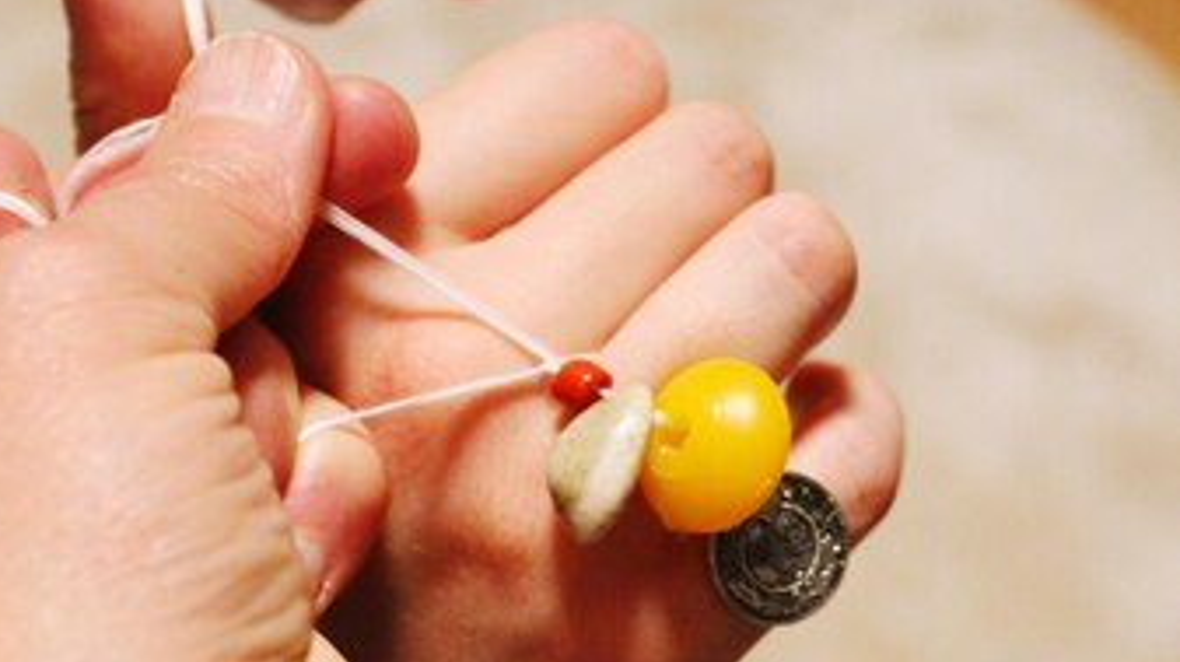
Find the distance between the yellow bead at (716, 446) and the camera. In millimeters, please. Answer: 395 millimeters
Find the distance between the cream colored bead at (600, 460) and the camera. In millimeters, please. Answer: 395 millimeters
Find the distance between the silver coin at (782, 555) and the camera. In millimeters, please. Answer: 418 millimeters
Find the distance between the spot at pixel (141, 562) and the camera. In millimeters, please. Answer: 338 millimeters
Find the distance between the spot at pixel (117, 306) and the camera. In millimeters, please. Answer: 351 millimeters
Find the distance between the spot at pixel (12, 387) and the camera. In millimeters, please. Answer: 343 millimeters
